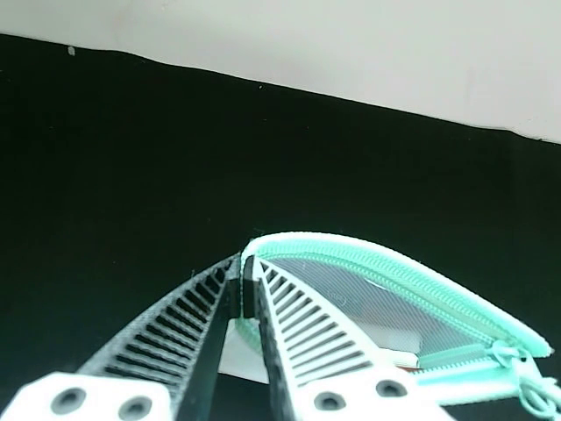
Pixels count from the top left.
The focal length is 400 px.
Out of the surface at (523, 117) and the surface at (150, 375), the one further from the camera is the surface at (523, 117).
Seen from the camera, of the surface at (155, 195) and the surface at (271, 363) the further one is the surface at (155, 195).
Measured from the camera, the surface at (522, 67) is 33 cm away.
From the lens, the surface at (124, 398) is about 7 cm away.
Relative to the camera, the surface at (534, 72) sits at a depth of 33 cm.
